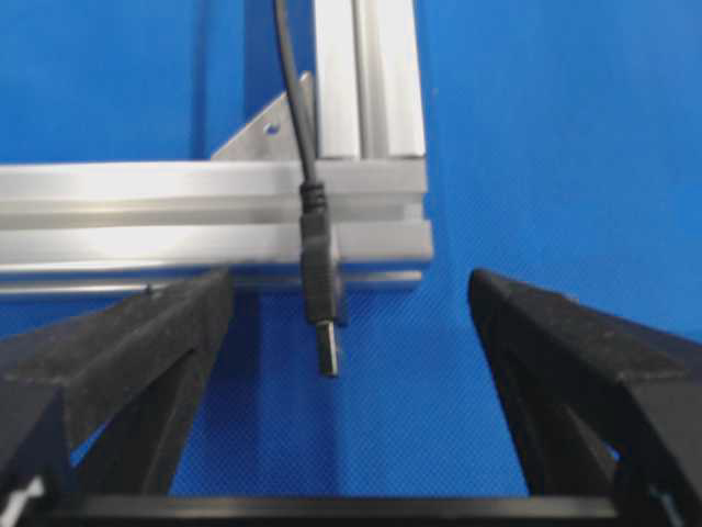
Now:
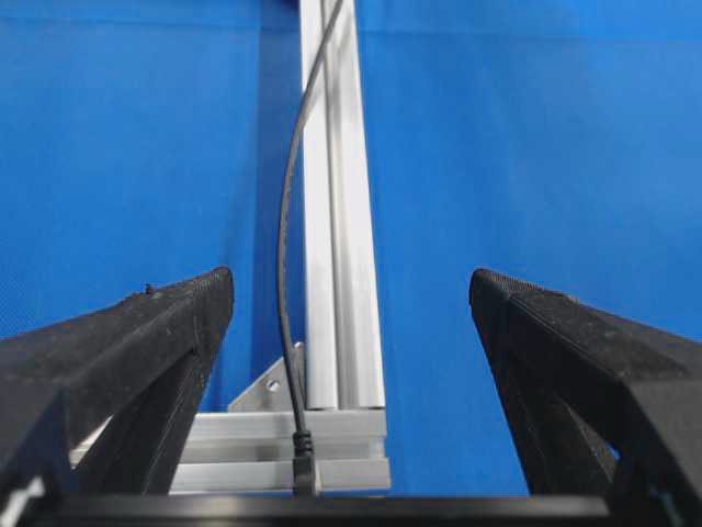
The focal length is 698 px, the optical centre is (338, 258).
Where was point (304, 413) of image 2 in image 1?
[314, 162]
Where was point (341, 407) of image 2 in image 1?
[365, 156]
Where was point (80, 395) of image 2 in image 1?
on the gripper
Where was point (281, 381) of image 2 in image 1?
[283, 123]
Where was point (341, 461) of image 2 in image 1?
[366, 224]
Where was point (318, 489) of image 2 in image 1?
[335, 257]
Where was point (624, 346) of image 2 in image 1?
on the gripper
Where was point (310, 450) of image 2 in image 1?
[324, 206]
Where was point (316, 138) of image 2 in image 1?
out of view
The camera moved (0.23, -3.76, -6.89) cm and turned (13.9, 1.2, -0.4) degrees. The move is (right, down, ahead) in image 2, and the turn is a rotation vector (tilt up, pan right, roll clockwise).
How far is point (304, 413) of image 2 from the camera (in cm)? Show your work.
Same point in image 1: (314, 162)
Lens distortion: small
With the camera's turn undone = (314, 162) rotated by (-13.9, -1.2, 0.4) degrees = (299, 332)
Disparity in y = 332 - 413 = -81 px
Pixels from centre = 332 - 258 = 74 px
Depth = (focal length * move down - pixels from centre * move ahead) / disparity = (698 * (-3.76) - 74 * (-6.89)) / (-81) = (-2624.48 - (-509.86)) / (-81) = -2114.62 / (-81) = 26.1 cm
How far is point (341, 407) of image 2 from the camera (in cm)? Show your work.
Same point in image 1: (365, 156)
Lens distortion: small
With the camera's turn undone = (365, 156) rotated by (-13.9, -1.2, 0.4) degrees = (350, 326)
Disparity in y = 326 - 407 = -81 px
Pixels from centre = 326 - 258 = 68 px
Depth = (focal length * move down - pixels from centre * move ahead) / disparity = (698 * (-3.76) - 68 * (-6.89)) / (-81) = (-2624.48 - (-468.52)) / (-81) = -2155.96 / (-81) = 26.6 cm
